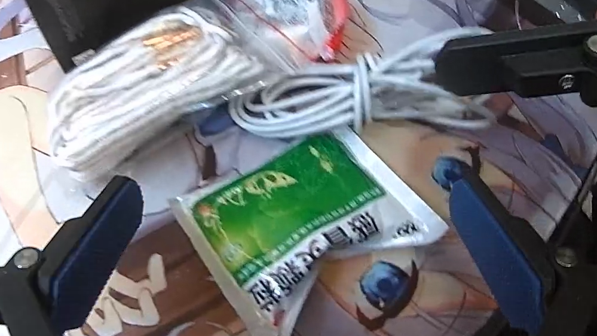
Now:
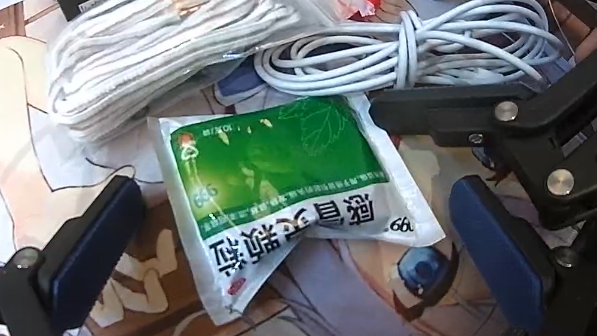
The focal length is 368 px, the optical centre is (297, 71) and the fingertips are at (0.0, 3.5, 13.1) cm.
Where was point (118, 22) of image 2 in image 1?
[107, 76]
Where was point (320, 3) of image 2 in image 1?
[282, 53]
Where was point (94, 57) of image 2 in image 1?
[88, 107]
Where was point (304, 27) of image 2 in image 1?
[267, 76]
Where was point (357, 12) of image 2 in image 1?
[318, 57]
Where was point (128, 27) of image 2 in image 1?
[116, 80]
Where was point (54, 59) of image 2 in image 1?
[53, 109]
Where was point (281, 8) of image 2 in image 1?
[246, 60]
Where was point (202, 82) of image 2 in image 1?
[183, 127]
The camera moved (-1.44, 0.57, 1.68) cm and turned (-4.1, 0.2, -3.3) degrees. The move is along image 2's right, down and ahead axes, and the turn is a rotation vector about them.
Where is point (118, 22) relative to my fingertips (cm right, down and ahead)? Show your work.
Match in image 1: (107, 76)
Lens distortion: too large to triangulate
Depth ≈ 13.1 cm
Right of the camera ≈ -7.0 cm
Down from the camera ≈ -1.9 cm
From the fingertips = (right, down, depth) - fingertips = (-7.0, -1.9, 13.1) - (0.0, 3.5, 13.1) = (-7.0, -5.4, 0.0) cm
Is that point where the fingertips would close? no
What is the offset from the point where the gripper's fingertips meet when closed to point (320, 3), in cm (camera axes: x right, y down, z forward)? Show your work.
Match in image 1: (282, 53)
Lens distortion: small
Without the rotation = (282, 53) rotated by (4.1, -0.2, 3.3) degrees = (282, 26)
Shift in x = 282 - 320 = -38 px
Pixels from centre = 282 - 297 = -15 px
Depth = (focal length * move right - pixels from centre * move ahead) / shift = (368 * (-1.44) - (-15) * 1.68) / (-38) = (-529.92 - (-25.2)) / (-38) = -504.72 / (-38) = 13.3 cm
Right of the camera = (x - centre x) * depth / focal length = (320 - 297) * 13.3 / 368 = 0.8 cm
Down from the camera = (y - centre y) * depth / focal length = (3 - 71) * 13.3 / 368 = -2.5 cm
From the fingertips = (right, down, depth) - fingertips = (0.8, -2.5, 13.3) - (0.0, 3.5, 13.1) = (0.8, -6.0, 0.2) cm
Is that point where the fingertips would close? no
